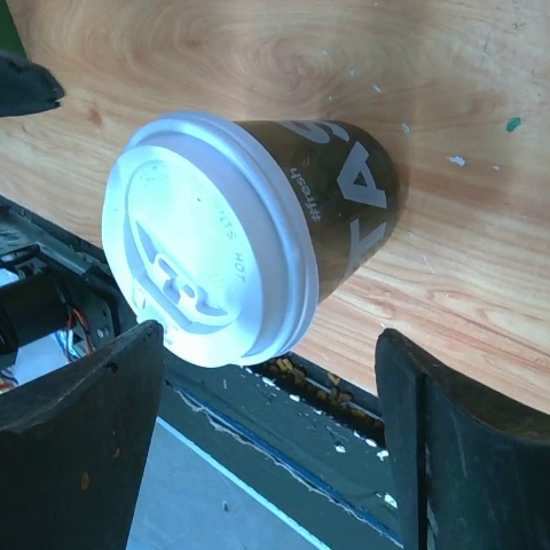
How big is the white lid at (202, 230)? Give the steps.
True span: about 8.4 cm
Edge pixels: (158, 119), (255, 362)
Span in pixels = sqrt((255 - 158)^2 + (362 - 119)^2) = 262 px
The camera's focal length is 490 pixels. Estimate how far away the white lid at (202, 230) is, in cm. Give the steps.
Distance from the camera = focal length * true span / span in pixels = 490 * 8.4 / 262 = 15.7 cm
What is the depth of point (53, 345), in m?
0.519
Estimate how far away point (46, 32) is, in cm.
36.7
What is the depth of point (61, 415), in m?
0.082
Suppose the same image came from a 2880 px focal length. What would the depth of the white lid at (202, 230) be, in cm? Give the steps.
Distance from the camera = focal length * true span / span in pixels = 2880 * 8.4 / 262 = 92.3 cm
